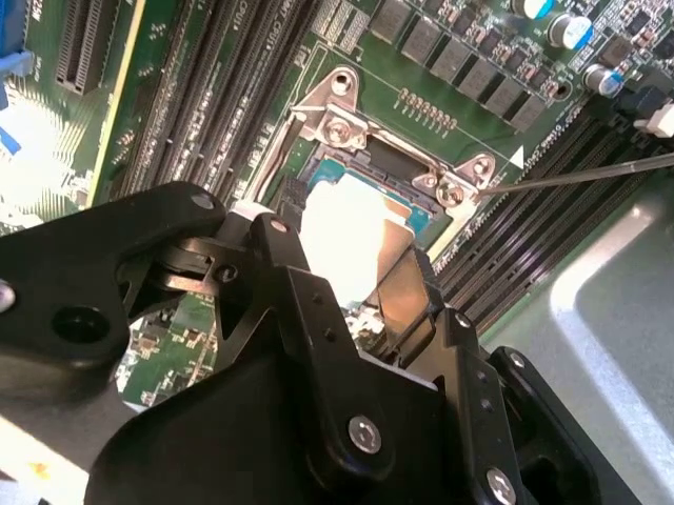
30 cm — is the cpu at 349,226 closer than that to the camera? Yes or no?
Yes.
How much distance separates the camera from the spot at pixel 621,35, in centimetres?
11.9
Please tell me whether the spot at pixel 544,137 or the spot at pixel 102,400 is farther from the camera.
spot at pixel 544,137
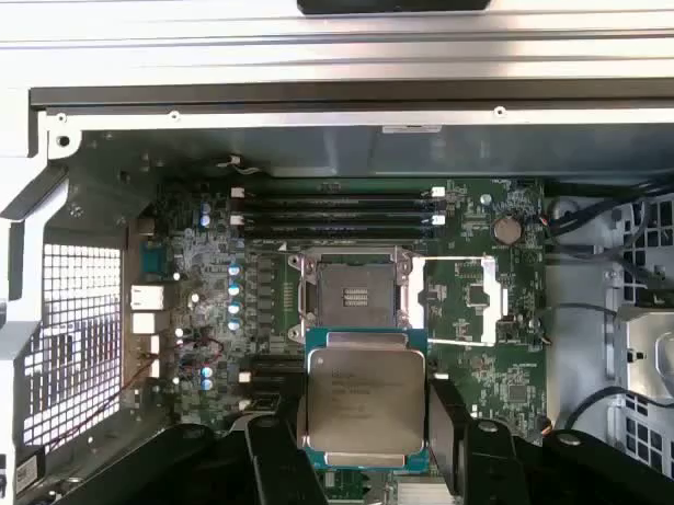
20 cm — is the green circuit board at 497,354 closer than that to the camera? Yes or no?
No.
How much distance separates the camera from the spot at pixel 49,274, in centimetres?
22.7
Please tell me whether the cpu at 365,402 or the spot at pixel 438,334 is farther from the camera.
spot at pixel 438,334
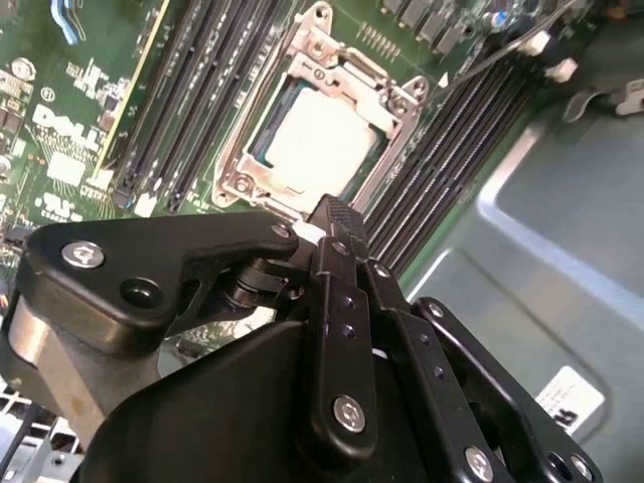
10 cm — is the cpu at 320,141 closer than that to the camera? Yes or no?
No.
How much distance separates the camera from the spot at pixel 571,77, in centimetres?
19.5
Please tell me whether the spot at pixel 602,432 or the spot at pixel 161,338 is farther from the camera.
spot at pixel 602,432
